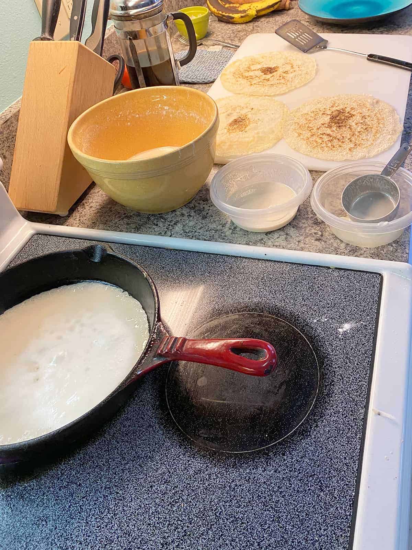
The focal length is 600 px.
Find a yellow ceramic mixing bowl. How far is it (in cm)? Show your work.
Pixel: (148, 139)
Endpoints: (73, 154), (215, 137)
Apparent size = √((215 - 73)² + (154 - 137)²) = 143 px
True size ≈ 19.9 cm
Depth = focal length × true size / apparent size = 600 × 19.9 / 143 = 83.5 cm
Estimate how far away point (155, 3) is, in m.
0.895
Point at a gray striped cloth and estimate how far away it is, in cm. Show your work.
Pixel: (204, 65)
Endpoints: (179, 76), (234, 53)
Apparent size = √((234 - 179)² + (76 - 53)²) = 60 px
True size ≈ 11.8 cm
Depth = focal length × true size / apparent size = 600 × 11.8 / 60 = 118.0 cm
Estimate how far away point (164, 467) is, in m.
0.604
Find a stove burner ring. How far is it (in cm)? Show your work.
Pixel: (241, 395)
Endpoints: (178, 426), (313, 351)
Apparent size = √((313 - 178)² + (426 - 351)²) = 154 px
True size ≈ 16.5 cm
Depth = focal length × true size / apparent size = 600 × 16.5 / 154 = 64.3 cm
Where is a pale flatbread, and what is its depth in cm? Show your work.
Pixel: (343, 128)
Endpoints: (284, 131), (401, 125)
Apparent size = √((401 - 284)² + (131 - 125)²) = 117 px
True size ≈ 18.1 cm
Depth = focal length × true size / apparent size = 600 × 18.1 / 117 = 92.8 cm
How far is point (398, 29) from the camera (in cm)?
118.9
